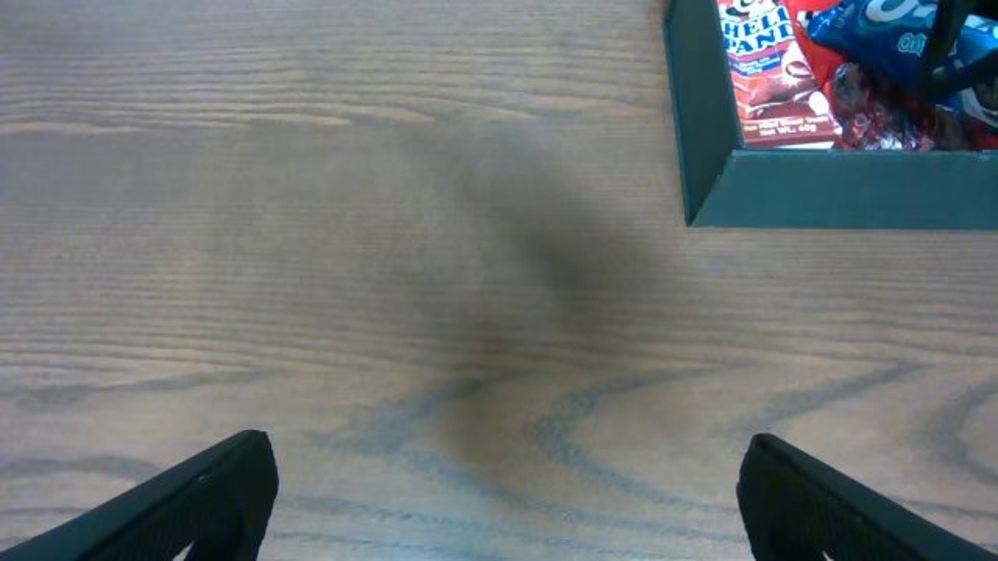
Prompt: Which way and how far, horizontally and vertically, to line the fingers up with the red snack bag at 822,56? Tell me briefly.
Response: Go 0.190 m to the right and 0.061 m up.

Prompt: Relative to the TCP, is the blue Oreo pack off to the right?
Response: Yes

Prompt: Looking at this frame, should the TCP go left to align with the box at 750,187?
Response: No

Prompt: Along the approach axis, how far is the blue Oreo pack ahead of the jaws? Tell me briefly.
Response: 0.239 m.

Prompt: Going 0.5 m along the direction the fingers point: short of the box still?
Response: No

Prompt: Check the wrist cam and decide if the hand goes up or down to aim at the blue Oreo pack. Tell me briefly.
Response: Go up to aim at the blue Oreo pack.

